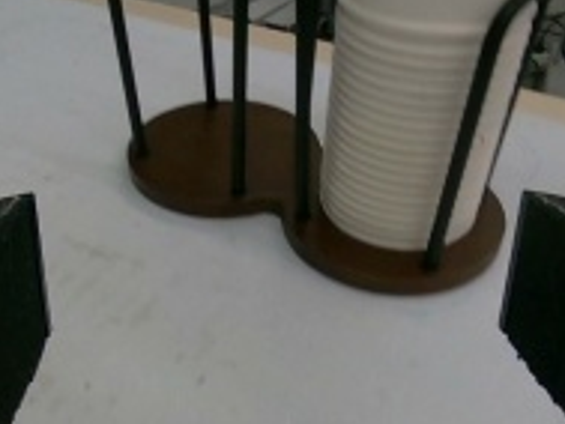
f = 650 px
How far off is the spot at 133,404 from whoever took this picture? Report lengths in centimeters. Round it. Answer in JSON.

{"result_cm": 24}

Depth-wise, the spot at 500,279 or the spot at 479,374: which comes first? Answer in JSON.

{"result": "spot at 479,374"}

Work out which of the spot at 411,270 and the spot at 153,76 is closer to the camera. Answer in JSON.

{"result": "spot at 411,270"}

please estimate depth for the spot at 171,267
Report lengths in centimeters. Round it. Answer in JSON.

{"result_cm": 30}

